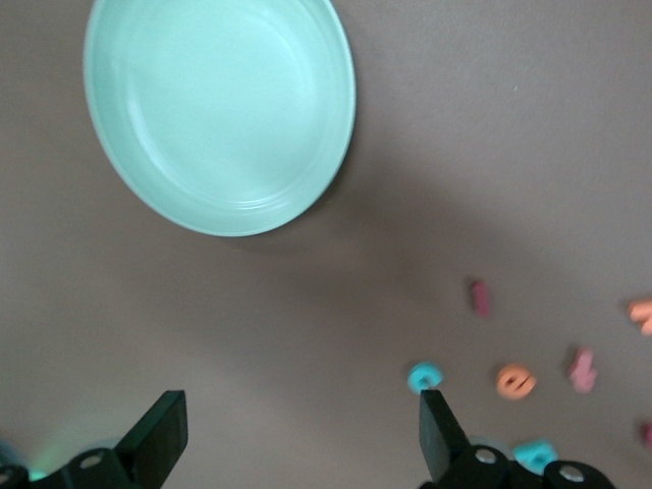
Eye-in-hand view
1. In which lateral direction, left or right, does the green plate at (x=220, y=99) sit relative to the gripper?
Left
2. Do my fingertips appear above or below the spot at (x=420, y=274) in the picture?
Below
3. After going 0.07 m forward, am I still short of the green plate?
Yes
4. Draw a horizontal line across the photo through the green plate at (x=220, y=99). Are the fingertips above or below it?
Below
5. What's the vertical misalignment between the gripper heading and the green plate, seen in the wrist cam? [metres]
Up 0.160 m
